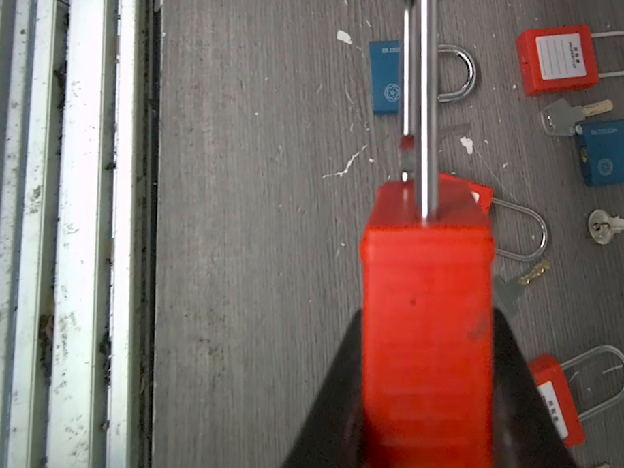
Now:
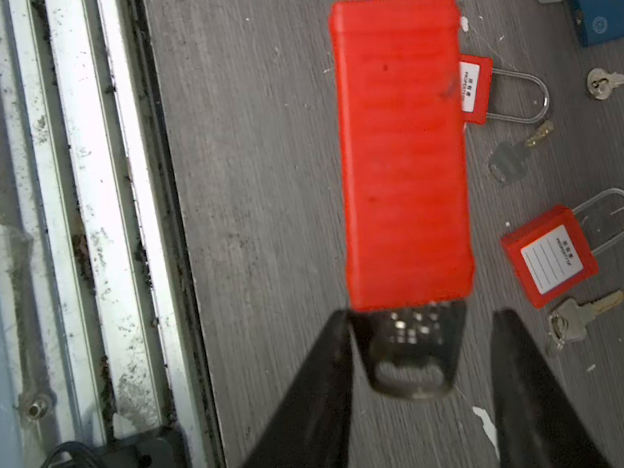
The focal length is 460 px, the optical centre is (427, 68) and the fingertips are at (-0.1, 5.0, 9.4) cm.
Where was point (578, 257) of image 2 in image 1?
[563, 421]
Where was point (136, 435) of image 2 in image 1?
out of view
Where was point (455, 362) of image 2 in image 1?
out of view
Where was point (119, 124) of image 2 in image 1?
[112, 203]
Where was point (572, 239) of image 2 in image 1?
[559, 400]
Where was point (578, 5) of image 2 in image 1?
[585, 143]
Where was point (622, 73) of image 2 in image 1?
out of view
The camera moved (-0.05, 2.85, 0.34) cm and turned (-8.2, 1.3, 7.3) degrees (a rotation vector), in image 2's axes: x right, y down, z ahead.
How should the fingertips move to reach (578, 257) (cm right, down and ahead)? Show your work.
Same point in image 1: (563, 421)
Lens distortion: small, but non-square pixels can throw off triangulation
Estimated depth ≈ 27.4 cm
Right of the camera ≈ 9.0 cm
Down from the camera ≈ 10.6 cm
Offset = (right, down, depth) − fingertips = (9.0, 10.6, 27.4) − (-0.1, 5.0, 9.4) = (9.1, 5.6, 18.0) cm
If I closed now, would that point be between the fingertips? no
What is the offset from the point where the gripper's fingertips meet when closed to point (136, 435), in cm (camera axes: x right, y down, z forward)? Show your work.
Same point in image 1: out of view, so can't triangulate
Estimated depth ≈ 25.5 cm
Right of the camera ≈ -16.1 cm
Down from the camera ≈ 19.1 cm
Offset = (right, down, depth) − fingertips = (-16.1, 19.1, 25.5) − (-0.1, 5.0, 9.4) = (-16.0, 14.1, 16.1) cm
If I closed now, would that point be between the fingertips? no
